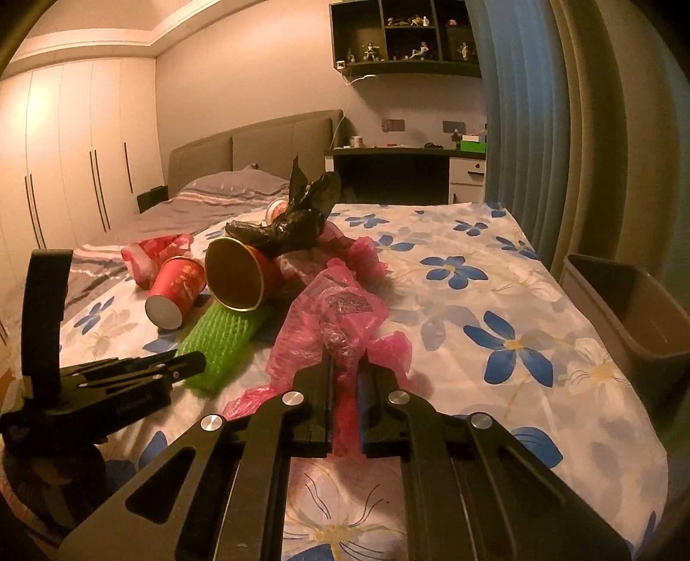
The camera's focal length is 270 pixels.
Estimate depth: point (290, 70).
1.64 metres

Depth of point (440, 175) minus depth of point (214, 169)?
-0.58 metres

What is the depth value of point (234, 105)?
1.87 metres

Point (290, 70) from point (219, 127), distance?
0.86 metres

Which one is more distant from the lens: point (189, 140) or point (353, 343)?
point (189, 140)

